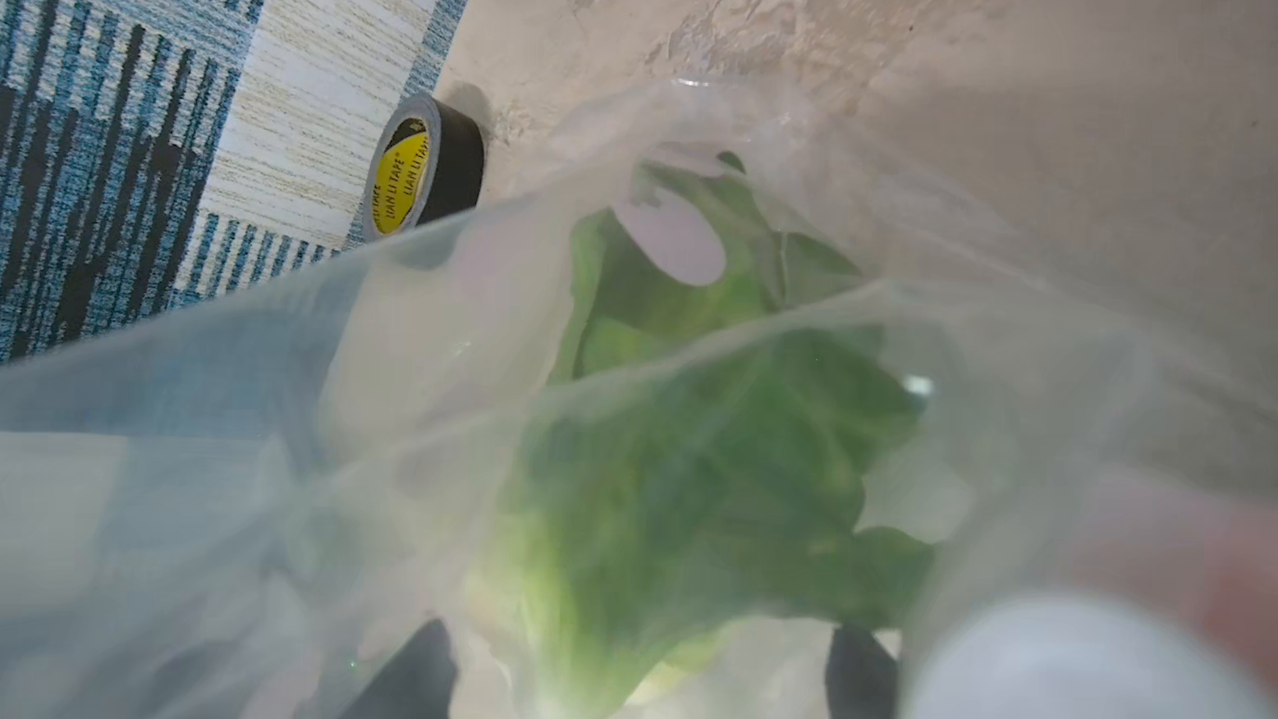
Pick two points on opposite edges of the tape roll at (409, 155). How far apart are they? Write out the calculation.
Actual size ≈ 7.4 cm
Edges: (414, 226), (442, 103)
Size in the image = √((442 − 414)² + (226 − 103)²) = 126 px
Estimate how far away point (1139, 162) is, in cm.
14.4
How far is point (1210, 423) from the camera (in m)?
0.128
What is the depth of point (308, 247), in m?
0.511
